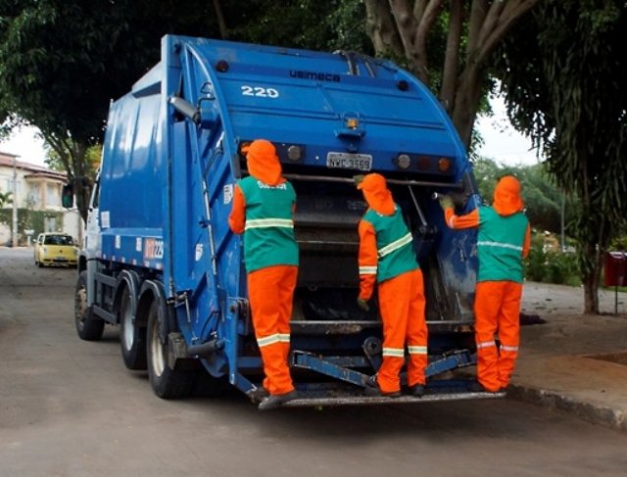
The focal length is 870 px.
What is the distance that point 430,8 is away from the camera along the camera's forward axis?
1033 centimetres

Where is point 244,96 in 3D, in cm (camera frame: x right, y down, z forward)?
(-53, -109, 670)

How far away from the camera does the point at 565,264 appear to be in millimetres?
20531

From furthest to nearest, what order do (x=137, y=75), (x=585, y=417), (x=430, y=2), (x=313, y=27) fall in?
(x=137, y=75), (x=313, y=27), (x=430, y=2), (x=585, y=417)

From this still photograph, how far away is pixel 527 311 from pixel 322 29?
5559mm

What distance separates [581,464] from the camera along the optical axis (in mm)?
5793

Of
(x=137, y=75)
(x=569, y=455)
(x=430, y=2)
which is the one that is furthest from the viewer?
(x=137, y=75)

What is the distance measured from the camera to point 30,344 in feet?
35.4

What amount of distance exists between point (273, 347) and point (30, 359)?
4.74 metres

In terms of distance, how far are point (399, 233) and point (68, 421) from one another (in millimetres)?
2884

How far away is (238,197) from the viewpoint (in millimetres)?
5973

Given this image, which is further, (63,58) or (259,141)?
(63,58)

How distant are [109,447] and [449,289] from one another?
9.35ft

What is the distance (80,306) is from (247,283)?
19.4 ft

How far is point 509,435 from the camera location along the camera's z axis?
6.57 m

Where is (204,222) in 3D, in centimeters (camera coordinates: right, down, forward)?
(-83, -12, 662)

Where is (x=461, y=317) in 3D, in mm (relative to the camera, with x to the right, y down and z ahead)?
(1141, 610, 6688)

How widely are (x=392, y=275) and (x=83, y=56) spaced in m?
10.7

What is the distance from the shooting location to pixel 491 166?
47281 mm

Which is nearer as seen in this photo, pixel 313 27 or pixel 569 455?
pixel 569 455

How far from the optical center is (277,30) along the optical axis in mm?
14062

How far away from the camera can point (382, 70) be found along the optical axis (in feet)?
25.9

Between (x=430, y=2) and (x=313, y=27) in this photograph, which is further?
(x=313, y=27)
